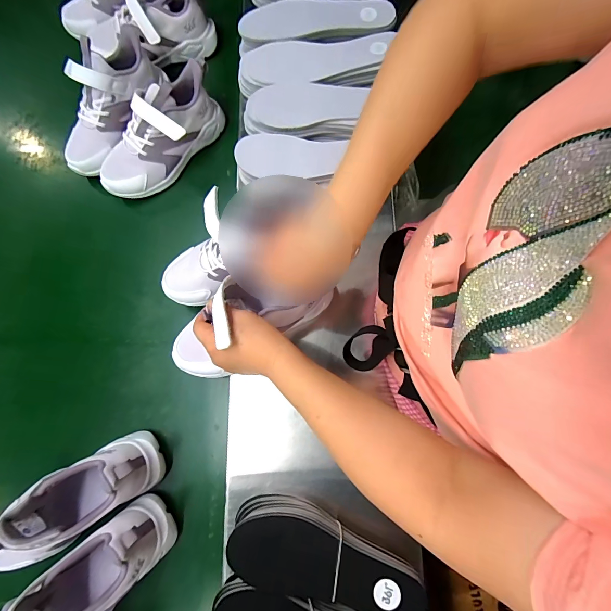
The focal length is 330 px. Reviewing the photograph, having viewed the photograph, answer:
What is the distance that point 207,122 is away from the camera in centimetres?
53.1

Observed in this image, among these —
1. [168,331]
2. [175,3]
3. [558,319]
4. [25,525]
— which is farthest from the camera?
[175,3]

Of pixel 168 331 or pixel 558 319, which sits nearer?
pixel 558 319

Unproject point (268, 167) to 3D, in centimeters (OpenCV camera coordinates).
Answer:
(-5.2, -19.5, 46.8)

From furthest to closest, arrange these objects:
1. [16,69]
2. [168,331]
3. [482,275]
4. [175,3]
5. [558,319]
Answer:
1. [16,69]
2. [175,3]
3. [168,331]
4. [482,275]
5. [558,319]

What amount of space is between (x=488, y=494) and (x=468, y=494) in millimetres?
14

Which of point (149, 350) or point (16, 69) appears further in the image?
point (16, 69)

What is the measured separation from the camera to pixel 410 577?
34.2cm

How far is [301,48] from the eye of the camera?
51.1cm

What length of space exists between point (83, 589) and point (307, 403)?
1.177ft

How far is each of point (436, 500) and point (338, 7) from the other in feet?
2.261

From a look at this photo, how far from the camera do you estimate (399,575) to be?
1.126ft

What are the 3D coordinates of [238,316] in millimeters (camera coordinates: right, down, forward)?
(-67, 11, 329)

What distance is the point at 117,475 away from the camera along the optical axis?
36.0cm

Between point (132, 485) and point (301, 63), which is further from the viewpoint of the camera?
point (301, 63)

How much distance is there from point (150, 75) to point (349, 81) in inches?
12.58

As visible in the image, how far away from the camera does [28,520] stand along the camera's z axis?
1.165 feet

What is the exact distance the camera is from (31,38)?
29.05 inches

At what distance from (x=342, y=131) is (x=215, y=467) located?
0.510 m

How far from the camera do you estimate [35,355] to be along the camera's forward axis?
1.622 feet

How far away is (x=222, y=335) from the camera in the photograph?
0.312 metres

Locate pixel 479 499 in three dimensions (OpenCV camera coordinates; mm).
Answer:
(110, 123, 209)

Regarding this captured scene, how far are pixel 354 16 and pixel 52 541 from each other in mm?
810
